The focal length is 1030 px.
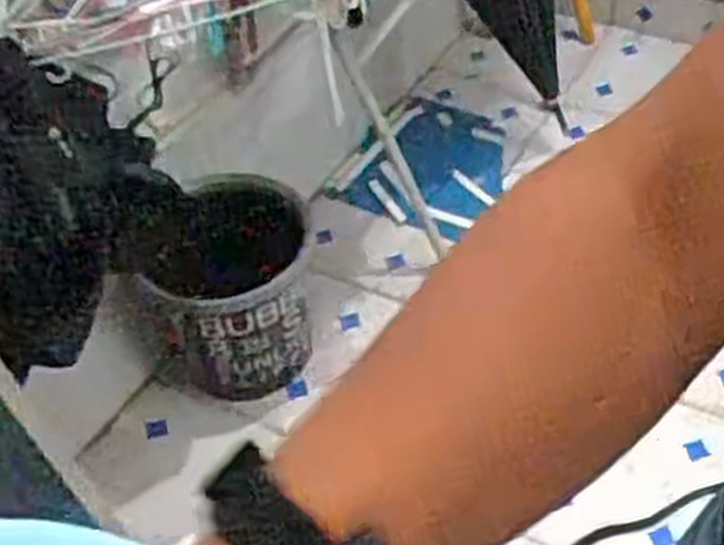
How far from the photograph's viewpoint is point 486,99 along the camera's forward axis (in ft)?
7.253

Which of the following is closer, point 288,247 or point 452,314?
point 452,314

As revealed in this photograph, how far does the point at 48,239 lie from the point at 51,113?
144 mm

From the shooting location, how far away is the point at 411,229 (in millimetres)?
1852

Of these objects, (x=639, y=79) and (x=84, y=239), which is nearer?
(x=84, y=239)

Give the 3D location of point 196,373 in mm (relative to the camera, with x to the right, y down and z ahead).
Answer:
(-224, 139, 1523)

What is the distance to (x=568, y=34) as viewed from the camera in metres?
2.122

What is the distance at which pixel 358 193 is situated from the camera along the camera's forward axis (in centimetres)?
189.2

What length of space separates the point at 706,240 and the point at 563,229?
0.048 meters

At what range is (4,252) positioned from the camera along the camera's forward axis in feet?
3.976

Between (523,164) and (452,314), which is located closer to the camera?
(452,314)

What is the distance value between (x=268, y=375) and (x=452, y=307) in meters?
1.247

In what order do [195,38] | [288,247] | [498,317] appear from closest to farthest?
1. [498,317]
2. [195,38]
3. [288,247]

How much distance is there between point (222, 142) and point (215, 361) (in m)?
0.352

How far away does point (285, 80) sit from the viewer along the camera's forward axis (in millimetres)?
1722

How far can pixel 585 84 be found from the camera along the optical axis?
201.0 centimetres

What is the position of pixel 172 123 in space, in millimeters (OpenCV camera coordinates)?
(-272, -223, 1573)

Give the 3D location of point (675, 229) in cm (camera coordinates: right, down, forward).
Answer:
(10.4, -1.4, 33.0)

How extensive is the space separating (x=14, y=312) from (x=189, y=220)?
0.268 meters

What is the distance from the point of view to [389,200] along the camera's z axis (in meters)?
1.887

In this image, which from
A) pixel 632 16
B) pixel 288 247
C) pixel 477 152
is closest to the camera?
pixel 288 247

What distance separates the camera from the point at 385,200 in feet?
6.189

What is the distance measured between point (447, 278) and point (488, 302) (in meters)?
0.016
